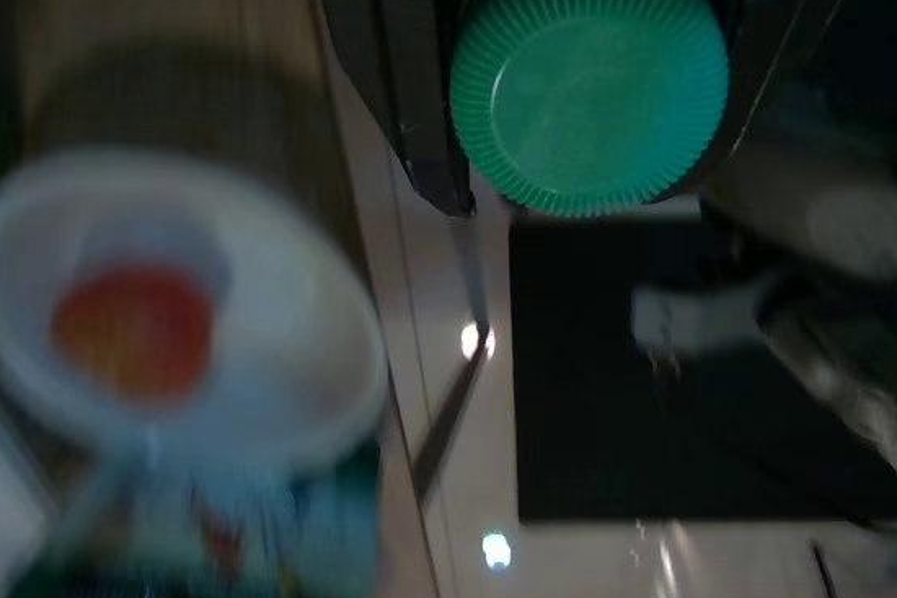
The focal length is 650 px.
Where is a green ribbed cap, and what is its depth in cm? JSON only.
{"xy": [587, 92], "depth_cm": 6.6}
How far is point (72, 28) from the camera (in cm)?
23.0
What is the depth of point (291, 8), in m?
0.232
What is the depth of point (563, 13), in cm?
6.1
